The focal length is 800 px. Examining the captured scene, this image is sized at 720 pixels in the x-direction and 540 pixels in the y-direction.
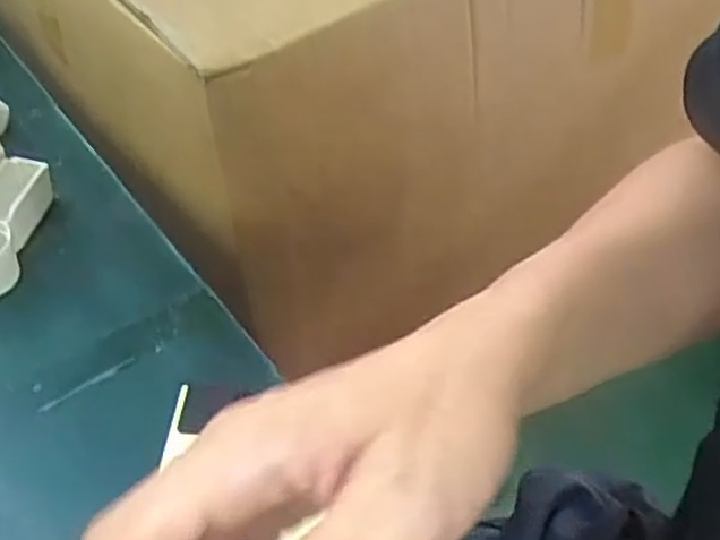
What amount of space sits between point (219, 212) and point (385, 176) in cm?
12.1

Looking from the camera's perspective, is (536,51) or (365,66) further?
(536,51)

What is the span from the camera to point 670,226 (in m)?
0.339

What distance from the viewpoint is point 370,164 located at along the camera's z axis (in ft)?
1.826

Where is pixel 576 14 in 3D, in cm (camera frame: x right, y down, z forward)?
(14.8, -17.5, 55.0)

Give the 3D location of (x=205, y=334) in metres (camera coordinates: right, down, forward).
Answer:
(-0.088, 0.037, 0.453)

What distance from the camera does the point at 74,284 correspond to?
1.599 ft

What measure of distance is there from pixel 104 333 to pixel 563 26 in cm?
36.4

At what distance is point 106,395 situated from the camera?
0.424 metres

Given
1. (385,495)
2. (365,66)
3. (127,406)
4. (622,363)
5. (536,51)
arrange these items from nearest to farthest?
1. (385,495)
2. (622,363)
3. (127,406)
4. (365,66)
5. (536,51)

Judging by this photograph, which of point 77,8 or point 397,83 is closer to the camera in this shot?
point 397,83

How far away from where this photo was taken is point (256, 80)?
42.9cm

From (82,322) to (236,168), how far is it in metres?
0.130

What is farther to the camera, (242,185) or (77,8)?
(77,8)

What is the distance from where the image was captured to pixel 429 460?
213 millimetres

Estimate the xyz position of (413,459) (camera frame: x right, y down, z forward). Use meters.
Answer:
(0.014, 0.050, 0.211)

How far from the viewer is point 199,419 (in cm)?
40.1

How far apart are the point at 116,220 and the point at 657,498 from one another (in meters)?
0.421

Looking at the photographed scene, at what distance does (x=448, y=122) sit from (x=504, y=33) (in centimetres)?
7.0

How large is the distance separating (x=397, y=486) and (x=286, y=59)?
0.285m

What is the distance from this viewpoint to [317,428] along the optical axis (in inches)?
8.53

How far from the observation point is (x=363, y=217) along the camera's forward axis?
1.940 ft

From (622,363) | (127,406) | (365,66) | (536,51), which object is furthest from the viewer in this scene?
(536,51)
